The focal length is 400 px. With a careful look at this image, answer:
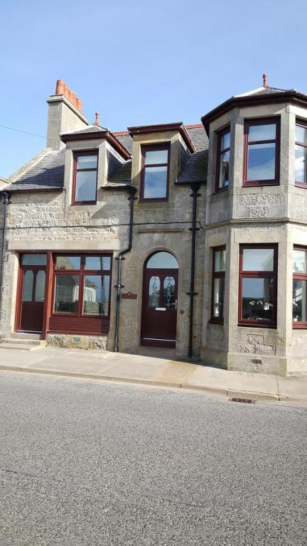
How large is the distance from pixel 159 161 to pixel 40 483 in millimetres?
10393

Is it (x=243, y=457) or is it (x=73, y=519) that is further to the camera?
(x=243, y=457)

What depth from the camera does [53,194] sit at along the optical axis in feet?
43.2

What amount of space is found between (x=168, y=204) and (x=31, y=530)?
32.8 ft

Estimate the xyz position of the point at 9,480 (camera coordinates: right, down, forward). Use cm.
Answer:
(-137, 197, 378)

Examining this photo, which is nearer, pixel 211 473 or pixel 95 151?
pixel 211 473

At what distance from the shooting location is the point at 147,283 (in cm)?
1230

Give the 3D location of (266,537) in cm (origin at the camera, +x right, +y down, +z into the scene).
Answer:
(86, 201, 302)

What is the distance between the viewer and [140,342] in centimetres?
1204

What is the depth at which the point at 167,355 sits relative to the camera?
38.2 ft

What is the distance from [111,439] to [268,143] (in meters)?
8.57

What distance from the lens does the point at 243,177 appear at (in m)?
10.6

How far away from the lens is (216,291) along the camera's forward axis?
11.1 m

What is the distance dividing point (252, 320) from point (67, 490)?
7.38 metres

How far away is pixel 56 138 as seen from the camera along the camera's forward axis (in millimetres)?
15734

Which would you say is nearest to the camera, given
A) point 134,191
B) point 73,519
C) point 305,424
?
point 73,519

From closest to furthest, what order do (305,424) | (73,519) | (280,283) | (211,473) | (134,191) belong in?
(73,519) → (211,473) → (305,424) → (280,283) → (134,191)

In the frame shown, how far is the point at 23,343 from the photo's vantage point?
12766 millimetres

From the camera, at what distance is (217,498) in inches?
141

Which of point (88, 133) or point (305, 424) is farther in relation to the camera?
point (88, 133)

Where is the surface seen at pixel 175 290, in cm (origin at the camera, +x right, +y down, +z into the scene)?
(66, 53, 1205)

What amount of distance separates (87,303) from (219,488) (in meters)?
9.45

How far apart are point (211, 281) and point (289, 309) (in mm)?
2303
